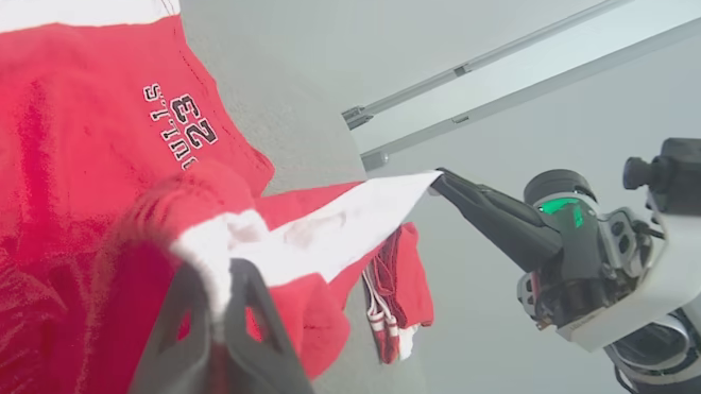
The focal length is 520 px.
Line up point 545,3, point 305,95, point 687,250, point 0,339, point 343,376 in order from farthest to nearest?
point 545,3, point 305,95, point 343,376, point 687,250, point 0,339

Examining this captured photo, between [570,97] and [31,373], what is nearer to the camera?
[31,373]

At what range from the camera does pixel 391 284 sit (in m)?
0.557

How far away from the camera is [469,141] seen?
1.292 m

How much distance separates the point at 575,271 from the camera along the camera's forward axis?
12.41 inches

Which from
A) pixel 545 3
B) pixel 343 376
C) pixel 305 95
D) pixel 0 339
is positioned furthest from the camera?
pixel 545 3

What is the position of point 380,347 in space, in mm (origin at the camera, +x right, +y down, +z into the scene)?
(27, 146, 529)

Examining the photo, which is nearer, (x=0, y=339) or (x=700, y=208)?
(x=0, y=339)

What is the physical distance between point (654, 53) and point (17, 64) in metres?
1.296

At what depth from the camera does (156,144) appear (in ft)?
0.869

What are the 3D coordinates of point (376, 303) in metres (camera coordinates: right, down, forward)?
(0.023, 0.104, 0.536)

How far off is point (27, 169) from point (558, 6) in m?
1.213

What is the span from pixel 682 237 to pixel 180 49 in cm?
30.3

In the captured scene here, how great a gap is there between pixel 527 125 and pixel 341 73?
42.4cm

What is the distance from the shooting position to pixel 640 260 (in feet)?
1.040

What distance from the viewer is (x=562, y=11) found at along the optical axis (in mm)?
1217

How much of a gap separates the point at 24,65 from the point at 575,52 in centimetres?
123.9

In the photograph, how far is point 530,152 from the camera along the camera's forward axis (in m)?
1.271

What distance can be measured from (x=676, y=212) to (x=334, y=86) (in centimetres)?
98.9

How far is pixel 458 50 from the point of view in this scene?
1251 mm

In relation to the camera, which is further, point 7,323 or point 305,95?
point 305,95

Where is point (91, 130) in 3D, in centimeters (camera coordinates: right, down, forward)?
(-11.3, -3.0, 21.5)

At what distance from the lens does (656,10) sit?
121.4 cm
